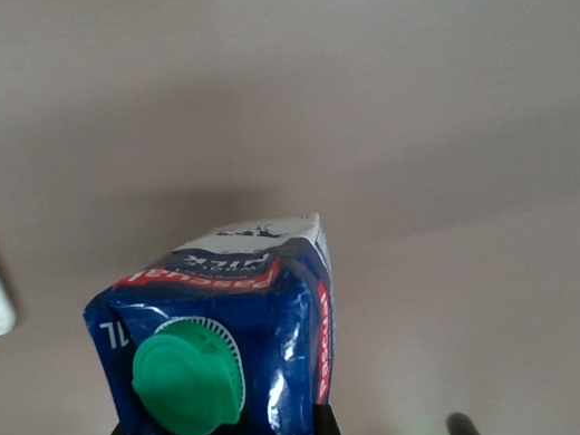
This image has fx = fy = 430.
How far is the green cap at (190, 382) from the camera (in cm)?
11.1
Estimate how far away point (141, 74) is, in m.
0.388
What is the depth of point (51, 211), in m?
0.459
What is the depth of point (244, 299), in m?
0.106
